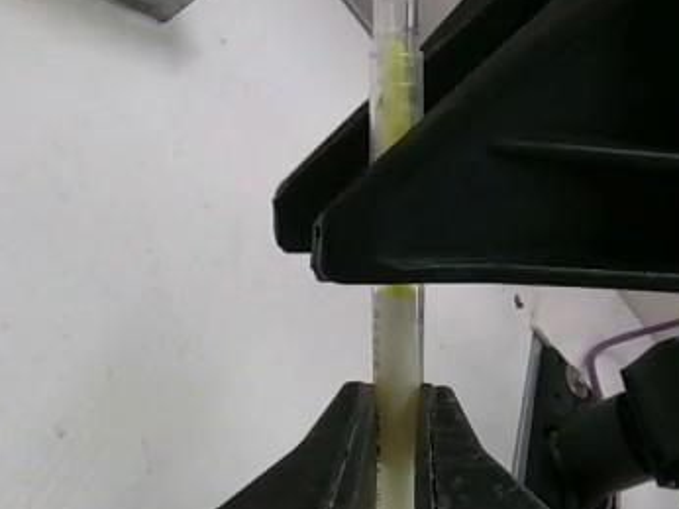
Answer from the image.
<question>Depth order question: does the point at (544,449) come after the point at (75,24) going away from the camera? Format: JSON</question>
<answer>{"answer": true}</answer>
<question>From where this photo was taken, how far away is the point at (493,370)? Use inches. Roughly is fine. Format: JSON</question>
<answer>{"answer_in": 21}</answer>
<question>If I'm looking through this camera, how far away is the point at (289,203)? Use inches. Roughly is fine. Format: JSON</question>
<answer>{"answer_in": 6}</answer>
